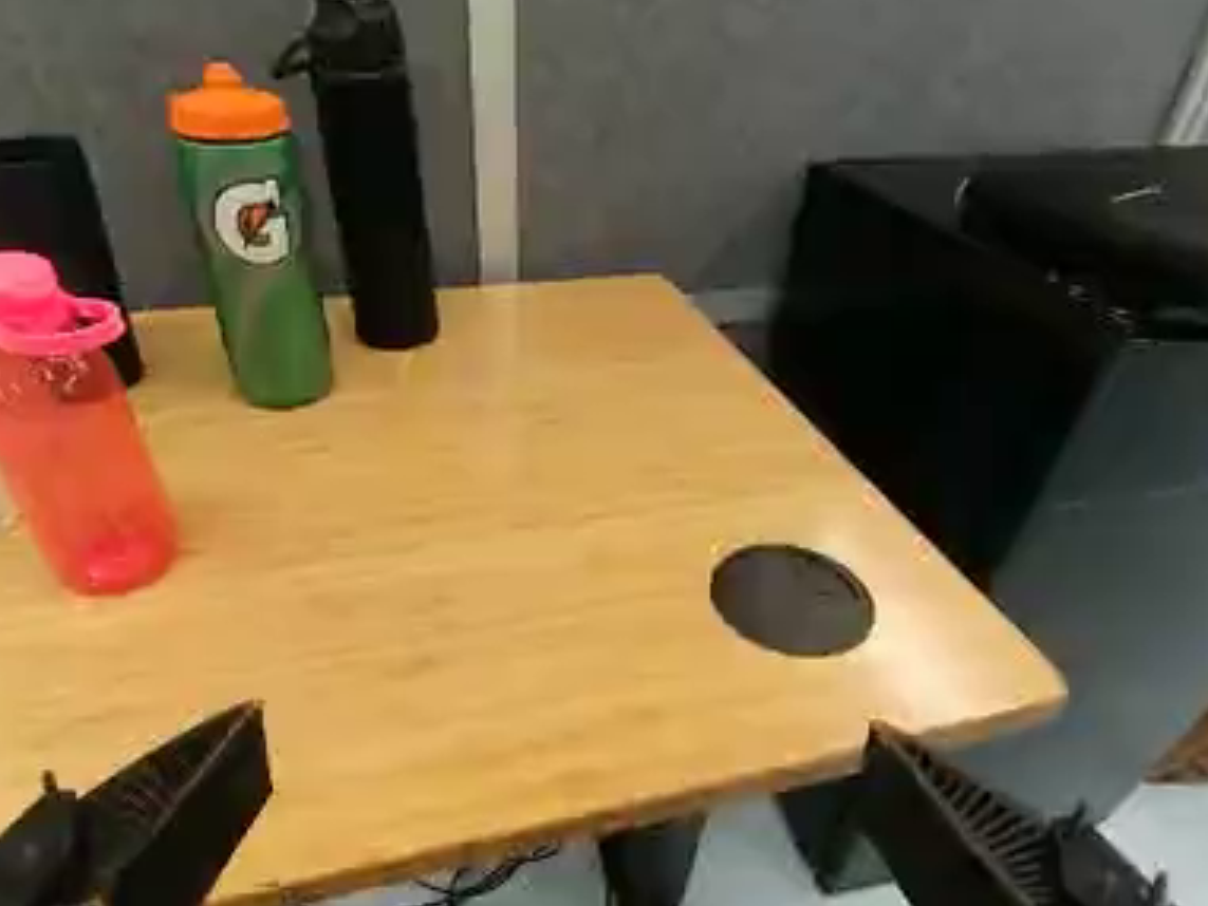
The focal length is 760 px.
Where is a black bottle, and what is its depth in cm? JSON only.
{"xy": [375, 169], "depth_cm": 57.1}
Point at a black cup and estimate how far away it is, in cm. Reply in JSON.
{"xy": [39, 226], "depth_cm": 50.4}
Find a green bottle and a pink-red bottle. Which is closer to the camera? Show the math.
Green bottle: at (264, 267), depth: about 51.5 cm
Pink-red bottle: at (74, 445), depth: about 36.3 cm
Depths: 36.3 < 51.5
Closer to the camera: pink-red bottle
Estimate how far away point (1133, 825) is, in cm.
109.1
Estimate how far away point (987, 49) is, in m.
0.79
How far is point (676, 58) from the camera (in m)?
0.73
